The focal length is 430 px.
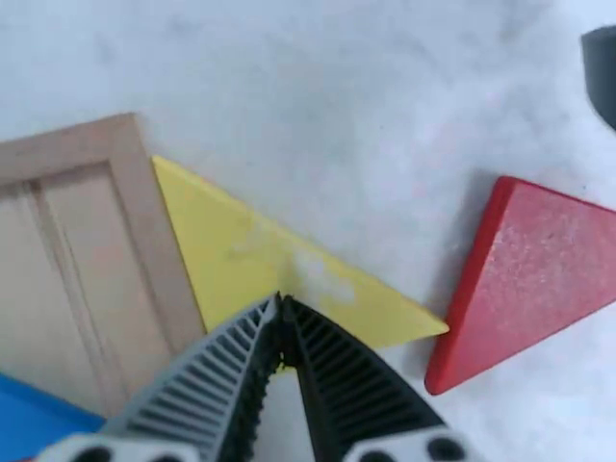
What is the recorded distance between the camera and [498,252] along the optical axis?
127mm

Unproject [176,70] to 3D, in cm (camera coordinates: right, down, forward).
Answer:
(-3.5, -4.3, 11.6)

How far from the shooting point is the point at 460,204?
12.7cm

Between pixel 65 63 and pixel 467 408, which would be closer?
pixel 65 63

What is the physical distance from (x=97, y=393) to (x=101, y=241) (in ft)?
0.152

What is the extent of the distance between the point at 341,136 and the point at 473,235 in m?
0.049

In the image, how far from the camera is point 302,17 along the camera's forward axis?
0.116 metres

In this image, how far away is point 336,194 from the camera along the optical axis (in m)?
0.124

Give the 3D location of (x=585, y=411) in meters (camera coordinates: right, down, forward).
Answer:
(0.090, 0.058, 0.141)

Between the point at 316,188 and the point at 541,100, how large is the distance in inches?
2.67

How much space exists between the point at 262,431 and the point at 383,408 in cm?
6.5

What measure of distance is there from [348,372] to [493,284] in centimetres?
5.9

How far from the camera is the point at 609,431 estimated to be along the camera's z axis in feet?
0.468

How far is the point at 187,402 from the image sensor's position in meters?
0.084

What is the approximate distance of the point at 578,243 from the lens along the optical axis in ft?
0.417

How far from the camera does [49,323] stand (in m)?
0.126

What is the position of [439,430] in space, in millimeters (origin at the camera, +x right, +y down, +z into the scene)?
(23, 34, 75)

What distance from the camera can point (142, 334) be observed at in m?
0.128

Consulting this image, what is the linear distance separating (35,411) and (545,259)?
157 mm
